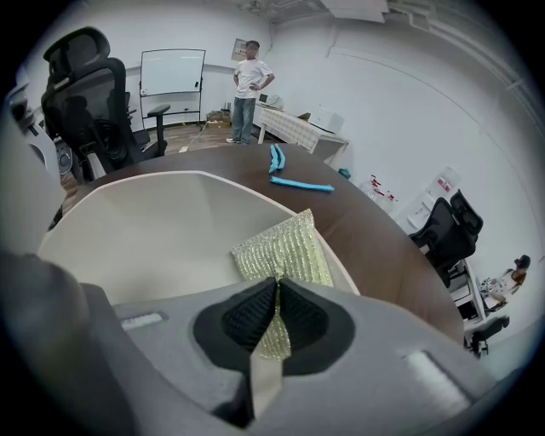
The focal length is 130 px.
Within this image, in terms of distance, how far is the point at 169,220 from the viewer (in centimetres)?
12.3

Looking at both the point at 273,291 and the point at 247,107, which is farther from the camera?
the point at 247,107

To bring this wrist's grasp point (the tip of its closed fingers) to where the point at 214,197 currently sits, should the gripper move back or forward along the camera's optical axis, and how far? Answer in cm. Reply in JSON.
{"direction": "forward", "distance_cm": 2.2}

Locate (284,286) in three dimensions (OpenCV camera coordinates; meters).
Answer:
(0.008, 0.058, 0.094)

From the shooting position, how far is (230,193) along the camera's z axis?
0.12 m

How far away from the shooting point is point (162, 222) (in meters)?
0.12

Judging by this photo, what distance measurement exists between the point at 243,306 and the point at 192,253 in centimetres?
11.2

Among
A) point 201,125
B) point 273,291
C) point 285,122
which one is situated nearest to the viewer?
point 273,291

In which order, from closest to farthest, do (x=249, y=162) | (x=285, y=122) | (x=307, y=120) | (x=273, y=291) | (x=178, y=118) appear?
(x=273, y=291) < (x=249, y=162) < (x=285, y=122) < (x=307, y=120) < (x=178, y=118)

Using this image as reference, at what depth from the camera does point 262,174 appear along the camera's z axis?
32.1 cm

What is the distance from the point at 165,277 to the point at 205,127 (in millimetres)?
3463

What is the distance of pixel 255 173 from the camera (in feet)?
1.05

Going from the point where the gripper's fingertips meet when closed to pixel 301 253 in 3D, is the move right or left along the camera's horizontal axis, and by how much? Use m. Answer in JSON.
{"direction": "right", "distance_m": 0.032}

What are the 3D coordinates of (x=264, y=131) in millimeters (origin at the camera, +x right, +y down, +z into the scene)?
(-161, -1318, 1862)

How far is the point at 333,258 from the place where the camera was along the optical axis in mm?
115

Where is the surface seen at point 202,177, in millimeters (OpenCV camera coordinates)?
(-74, -37, 120)

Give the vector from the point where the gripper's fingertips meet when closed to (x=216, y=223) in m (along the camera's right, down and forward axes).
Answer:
(-0.058, -0.042, 0.032)

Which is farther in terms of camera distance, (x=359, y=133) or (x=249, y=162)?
(x=359, y=133)

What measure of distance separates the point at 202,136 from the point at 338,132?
2.47 meters

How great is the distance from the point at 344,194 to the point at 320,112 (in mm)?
1690

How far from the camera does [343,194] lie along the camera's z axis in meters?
0.37

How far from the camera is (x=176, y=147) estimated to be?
1.67 meters

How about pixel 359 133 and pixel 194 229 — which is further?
pixel 359 133

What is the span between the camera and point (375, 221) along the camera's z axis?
1.075 ft

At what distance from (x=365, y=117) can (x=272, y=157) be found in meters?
2.30

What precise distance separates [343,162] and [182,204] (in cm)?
255.6

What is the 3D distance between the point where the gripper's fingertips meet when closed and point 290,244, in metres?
0.04
